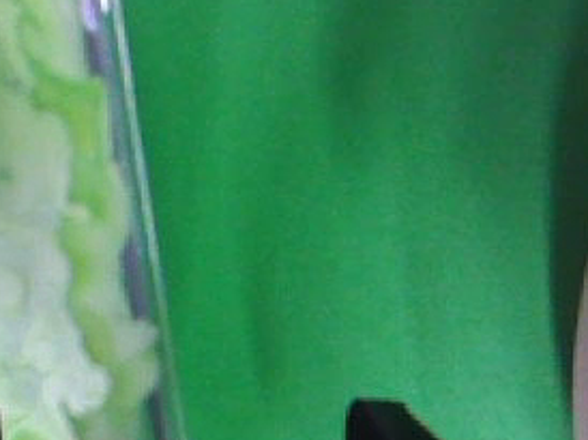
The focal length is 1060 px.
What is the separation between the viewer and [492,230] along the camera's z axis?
17.0cm

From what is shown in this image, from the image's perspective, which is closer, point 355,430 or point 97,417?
point 355,430

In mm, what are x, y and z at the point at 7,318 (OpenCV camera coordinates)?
(-46, 16, 166)

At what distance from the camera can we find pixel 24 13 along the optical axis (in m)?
0.150

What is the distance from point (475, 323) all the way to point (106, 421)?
0.062 metres

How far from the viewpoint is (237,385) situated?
0.576 feet

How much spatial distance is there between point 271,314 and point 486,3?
0.190 feet

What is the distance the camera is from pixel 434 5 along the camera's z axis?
0.514ft

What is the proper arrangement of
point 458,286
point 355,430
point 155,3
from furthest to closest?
point 458,286 → point 155,3 → point 355,430

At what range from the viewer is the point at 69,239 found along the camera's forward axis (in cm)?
16.1

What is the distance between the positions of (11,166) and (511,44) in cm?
7.6

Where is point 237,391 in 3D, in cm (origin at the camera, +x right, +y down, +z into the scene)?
(-0.9, 2.8, 17.6)

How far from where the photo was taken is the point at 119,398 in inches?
6.80

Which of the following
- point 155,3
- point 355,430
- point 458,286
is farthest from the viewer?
point 458,286

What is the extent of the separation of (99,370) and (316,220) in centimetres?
4.3

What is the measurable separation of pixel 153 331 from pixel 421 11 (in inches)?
2.55

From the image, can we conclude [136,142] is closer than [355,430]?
No

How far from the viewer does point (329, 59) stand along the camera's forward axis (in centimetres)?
15.8

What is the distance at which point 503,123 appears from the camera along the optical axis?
164 mm

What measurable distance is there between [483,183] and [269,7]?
4.3 cm

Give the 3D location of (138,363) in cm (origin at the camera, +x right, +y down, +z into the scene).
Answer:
(-2.5, 2.4, 17.2)

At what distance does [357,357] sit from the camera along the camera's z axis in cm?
17.6
